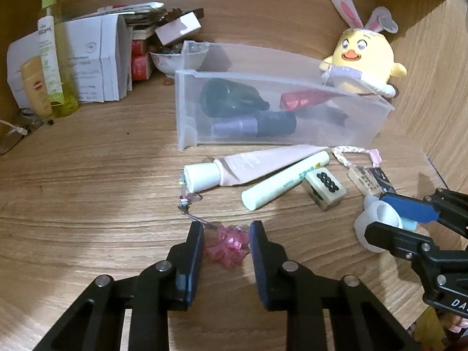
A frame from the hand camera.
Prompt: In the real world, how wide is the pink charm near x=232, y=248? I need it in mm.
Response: 22

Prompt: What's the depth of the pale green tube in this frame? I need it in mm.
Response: 152

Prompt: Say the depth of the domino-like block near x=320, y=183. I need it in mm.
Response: 157

